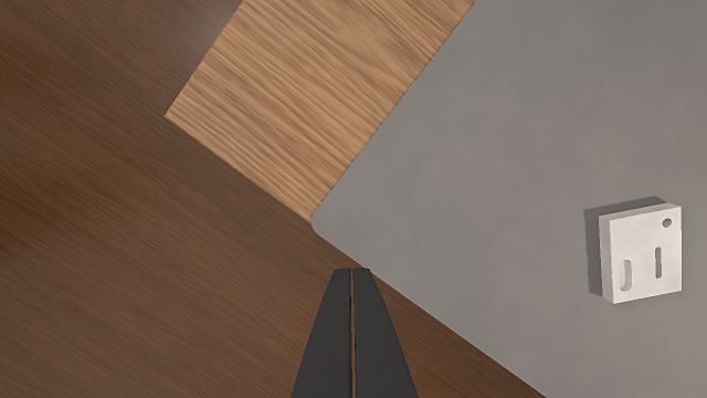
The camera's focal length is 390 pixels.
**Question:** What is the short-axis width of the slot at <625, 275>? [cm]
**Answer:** Around 1.1 centimetres

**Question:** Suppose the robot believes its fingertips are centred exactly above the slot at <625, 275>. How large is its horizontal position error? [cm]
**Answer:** Around 24.9 centimetres

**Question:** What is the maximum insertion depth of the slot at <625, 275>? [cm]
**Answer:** Around 0.4 centimetres

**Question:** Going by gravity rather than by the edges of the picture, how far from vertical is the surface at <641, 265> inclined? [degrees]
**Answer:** Around 90°

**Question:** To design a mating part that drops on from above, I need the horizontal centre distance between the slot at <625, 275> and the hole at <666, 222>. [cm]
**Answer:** Around 5.3 centimetres

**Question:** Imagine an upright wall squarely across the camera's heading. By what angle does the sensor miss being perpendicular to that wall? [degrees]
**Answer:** Around 12°

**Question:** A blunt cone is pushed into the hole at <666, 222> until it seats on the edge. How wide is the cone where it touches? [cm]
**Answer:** Around 0.8 centimetres

